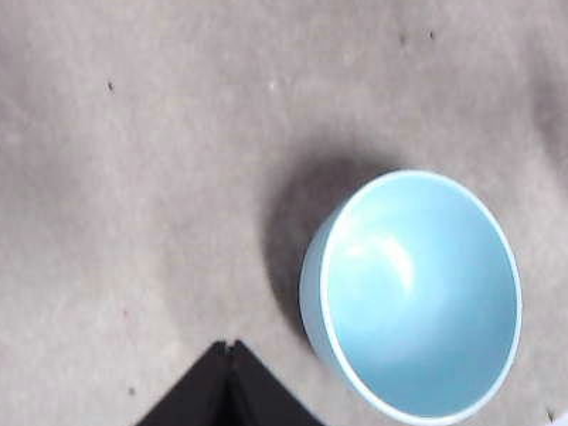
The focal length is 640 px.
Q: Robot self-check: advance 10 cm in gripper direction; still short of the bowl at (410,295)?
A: Yes.
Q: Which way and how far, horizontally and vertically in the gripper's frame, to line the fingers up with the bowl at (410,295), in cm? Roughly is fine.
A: Right: 10 cm, then down: 9 cm.
